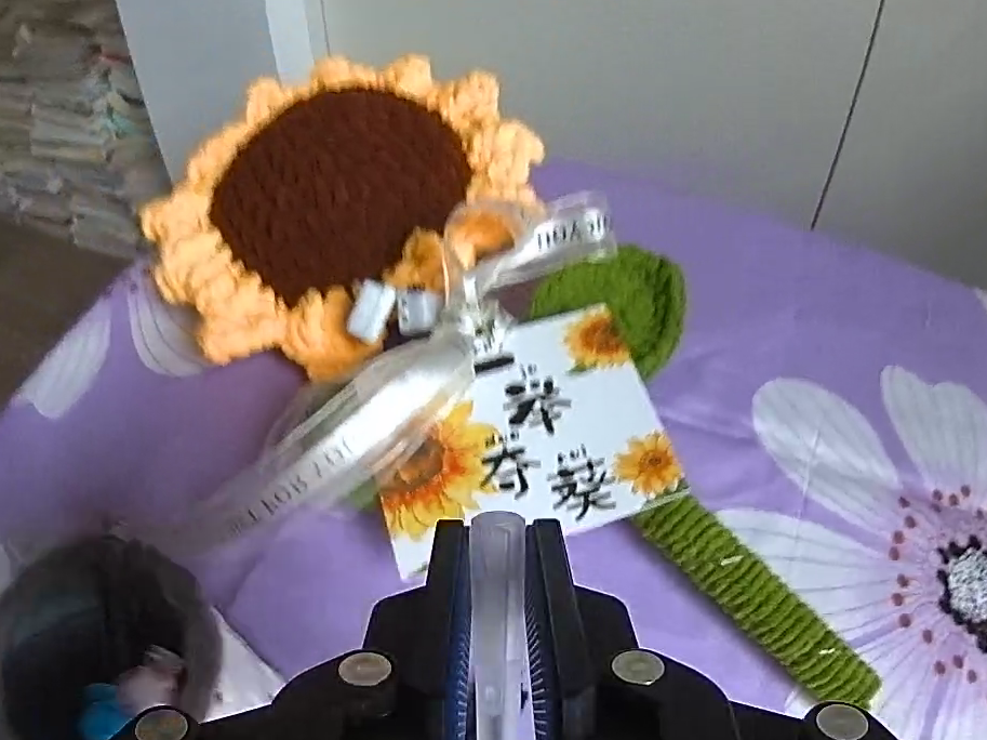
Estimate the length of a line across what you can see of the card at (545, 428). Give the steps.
Real size ≈ 9.9 cm
Edges: (396, 469), (650, 401)
Size in the image = √((650 - 396)² + (469 - 401)²) = 263 px
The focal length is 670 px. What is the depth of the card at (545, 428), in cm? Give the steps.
Distance = focal length × real size / size in the image = 670 × 9.9 / 263 = 25.2 cm
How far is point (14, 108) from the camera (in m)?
0.94
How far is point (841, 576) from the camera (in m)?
0.23
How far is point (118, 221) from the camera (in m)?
1.06
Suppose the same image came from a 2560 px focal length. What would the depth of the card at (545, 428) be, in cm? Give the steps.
Distance = focal length × real size / size in the image = 2560 × 9.9 / 263 = 96.4 cm
